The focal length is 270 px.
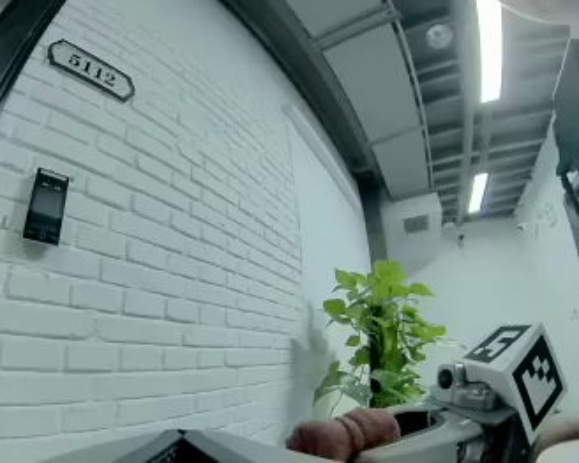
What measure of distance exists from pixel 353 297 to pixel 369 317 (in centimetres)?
14.2

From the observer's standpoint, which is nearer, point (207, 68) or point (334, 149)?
point (207, 68)

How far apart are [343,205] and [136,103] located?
240.6cm

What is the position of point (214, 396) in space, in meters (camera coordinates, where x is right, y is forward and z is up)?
(-0.194, 0.667, -0.483)

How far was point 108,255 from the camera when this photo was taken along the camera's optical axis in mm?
491

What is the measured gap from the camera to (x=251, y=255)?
104.3cm

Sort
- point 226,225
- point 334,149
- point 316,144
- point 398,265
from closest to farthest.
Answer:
point 226,225 < point 398,265 < point 316,144 < point 334,149

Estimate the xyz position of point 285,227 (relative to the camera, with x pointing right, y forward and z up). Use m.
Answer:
(-0.021, 1.405, 0.023)

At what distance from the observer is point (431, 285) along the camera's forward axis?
3802mm

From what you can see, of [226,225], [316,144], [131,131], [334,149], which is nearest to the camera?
[131,131]

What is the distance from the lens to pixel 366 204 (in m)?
4.207

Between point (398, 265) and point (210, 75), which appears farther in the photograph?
point (398, 265)

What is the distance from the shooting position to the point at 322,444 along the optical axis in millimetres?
151

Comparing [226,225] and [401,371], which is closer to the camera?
[226,225]

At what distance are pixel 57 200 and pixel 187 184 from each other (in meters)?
0.438

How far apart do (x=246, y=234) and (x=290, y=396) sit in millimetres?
754

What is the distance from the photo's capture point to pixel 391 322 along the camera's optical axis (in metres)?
1.403

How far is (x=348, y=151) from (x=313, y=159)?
1.701 metres

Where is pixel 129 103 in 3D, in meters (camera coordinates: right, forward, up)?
(-0.424, 0.683, 0.404)

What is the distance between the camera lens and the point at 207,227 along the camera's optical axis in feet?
2.758

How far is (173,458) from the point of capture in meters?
0.069

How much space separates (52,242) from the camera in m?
0.360

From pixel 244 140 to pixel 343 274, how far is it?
85.1 cm
